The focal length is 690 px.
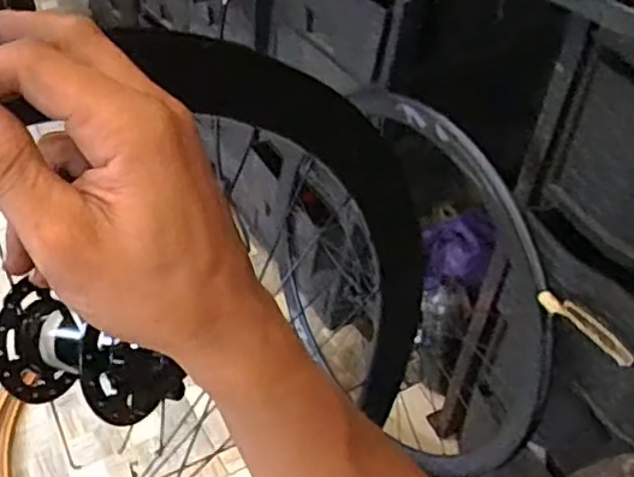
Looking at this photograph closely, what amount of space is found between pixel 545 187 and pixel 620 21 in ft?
0.781

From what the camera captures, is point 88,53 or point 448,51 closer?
point 88,53

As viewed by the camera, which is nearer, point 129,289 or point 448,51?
point 129,289

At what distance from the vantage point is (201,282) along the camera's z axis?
0.759 feet

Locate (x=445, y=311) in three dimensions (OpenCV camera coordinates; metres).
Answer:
(0.213, 0.125, 1.309)

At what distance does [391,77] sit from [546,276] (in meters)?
0.396

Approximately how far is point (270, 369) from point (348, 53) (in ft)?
3.276

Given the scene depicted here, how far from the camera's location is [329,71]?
1229mm

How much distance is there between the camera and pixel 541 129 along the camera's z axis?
921 millimetres

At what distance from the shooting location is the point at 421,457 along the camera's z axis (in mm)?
1203

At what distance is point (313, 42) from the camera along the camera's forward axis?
1251mm

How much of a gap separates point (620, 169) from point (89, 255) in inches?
29.70

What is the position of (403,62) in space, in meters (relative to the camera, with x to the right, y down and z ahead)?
(0.123, -0.272, 1.100)

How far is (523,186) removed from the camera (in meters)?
0.974

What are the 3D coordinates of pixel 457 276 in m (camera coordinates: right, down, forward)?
(0.230, 0.063, 1.290)

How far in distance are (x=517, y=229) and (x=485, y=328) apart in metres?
0.222

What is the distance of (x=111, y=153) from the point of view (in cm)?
21.7

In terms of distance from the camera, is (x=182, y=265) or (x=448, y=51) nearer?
(x=182, y=265)

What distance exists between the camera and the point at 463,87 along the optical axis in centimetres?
100.3

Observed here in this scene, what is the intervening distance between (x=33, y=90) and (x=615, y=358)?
0.803m

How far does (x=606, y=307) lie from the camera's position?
87.6cm
